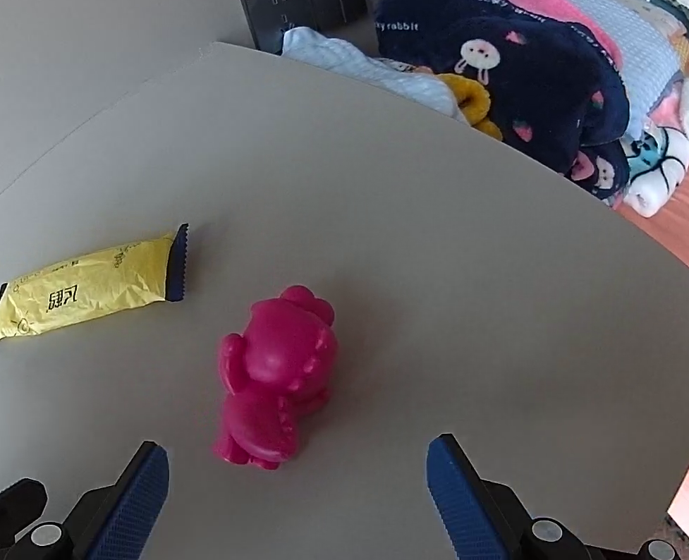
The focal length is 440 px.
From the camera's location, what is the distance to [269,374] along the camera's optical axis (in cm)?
13.8

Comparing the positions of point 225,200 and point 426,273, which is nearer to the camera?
point 426,273

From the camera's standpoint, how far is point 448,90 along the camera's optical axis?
0.325 meters

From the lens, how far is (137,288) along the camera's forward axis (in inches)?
7.37

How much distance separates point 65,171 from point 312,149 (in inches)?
8.14

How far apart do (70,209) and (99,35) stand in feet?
0.585

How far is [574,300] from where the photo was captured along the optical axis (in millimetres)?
179

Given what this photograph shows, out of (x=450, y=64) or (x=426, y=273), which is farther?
(x=450, y=64)

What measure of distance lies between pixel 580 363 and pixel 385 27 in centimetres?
43.3

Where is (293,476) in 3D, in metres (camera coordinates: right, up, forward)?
(-0.018, -0.073, 0.149)

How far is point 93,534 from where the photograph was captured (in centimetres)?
6.3

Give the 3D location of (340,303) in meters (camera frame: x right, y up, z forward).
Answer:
(-0.002, -0.010, 0.190)

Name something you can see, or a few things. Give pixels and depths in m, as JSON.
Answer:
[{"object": "wrapper", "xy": [85, 290], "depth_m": 0.192}, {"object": "dark socket panel", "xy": [305, 2], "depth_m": 0.426}]

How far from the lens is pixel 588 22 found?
391 millimetres

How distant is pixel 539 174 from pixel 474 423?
0.483ft

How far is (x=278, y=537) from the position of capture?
136mm

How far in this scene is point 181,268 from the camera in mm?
201

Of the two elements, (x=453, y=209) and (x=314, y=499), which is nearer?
(x=314, y=499)
